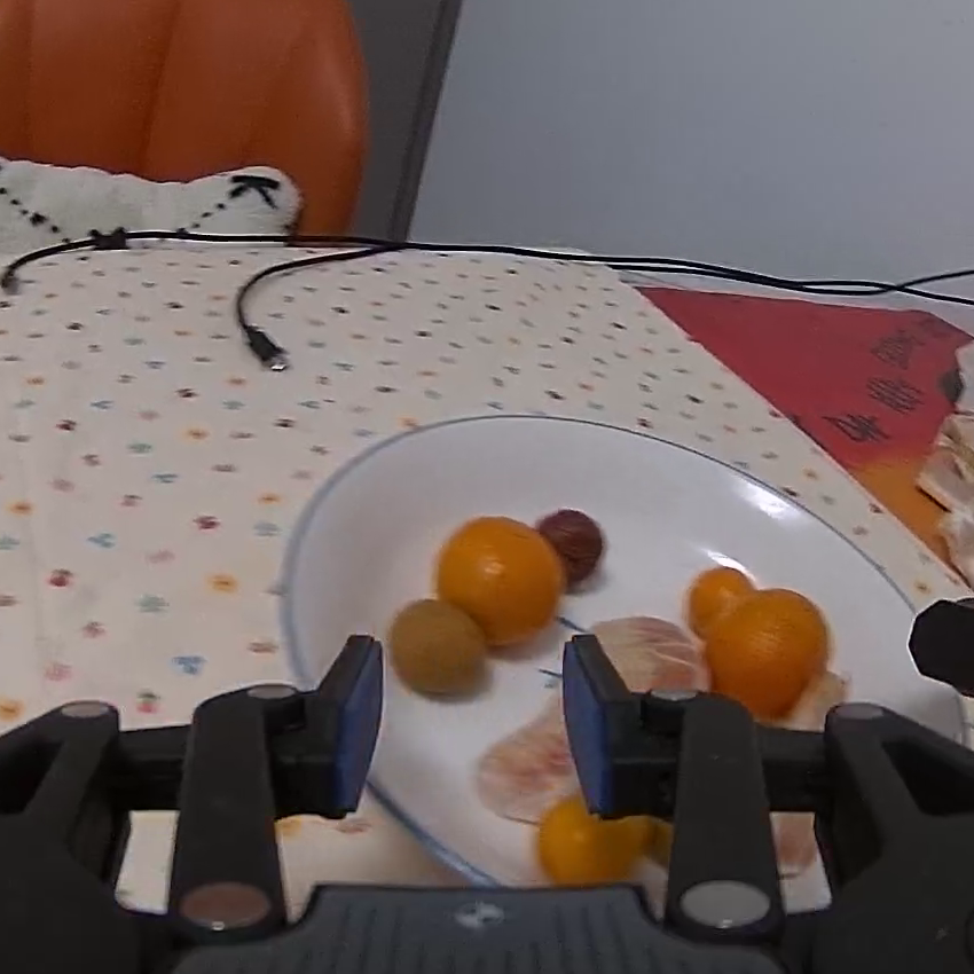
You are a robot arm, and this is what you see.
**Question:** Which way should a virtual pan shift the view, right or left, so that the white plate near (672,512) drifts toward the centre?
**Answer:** right

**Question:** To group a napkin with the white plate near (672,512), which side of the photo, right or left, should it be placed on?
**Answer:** right

